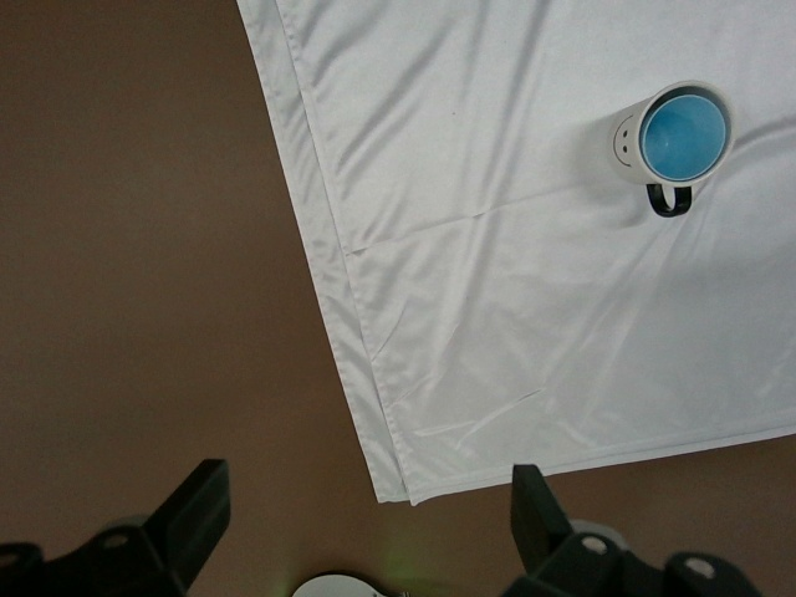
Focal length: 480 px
| the cloth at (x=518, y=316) sideways distance from gripper | Right: 149 mm. |
| Fingers up or down in cam image for the cloth | Up. |
